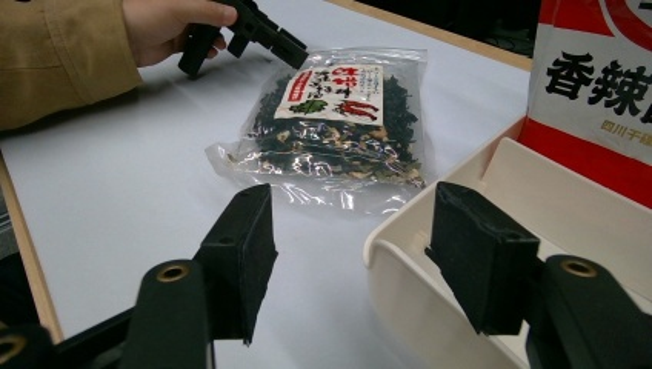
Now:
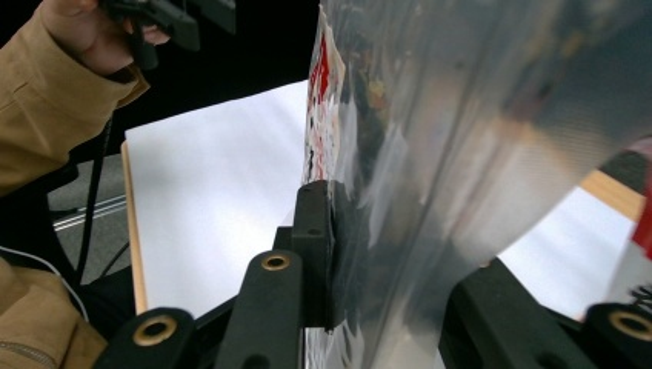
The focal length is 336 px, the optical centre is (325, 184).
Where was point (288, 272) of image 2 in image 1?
on the gripper
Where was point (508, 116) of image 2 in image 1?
out of view
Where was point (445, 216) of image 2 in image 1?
out of view
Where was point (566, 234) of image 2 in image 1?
[482, 93]
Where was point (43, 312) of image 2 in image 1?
out of view
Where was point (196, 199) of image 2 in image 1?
[84, 131]
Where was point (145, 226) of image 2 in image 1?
[18, 169]
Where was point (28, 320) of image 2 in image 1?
out of view
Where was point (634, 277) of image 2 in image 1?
[546, 56]
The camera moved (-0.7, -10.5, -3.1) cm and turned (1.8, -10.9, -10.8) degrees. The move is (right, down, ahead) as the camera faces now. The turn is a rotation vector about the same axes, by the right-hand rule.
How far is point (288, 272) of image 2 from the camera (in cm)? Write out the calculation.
Same point in image 1: it moves with the camera, so can't triangulate
Depth ≈ 6.9 cm
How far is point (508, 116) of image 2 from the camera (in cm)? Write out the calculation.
Same point in image 1: out of view, so can't triangulate
Depth ≈ 5.2 cm
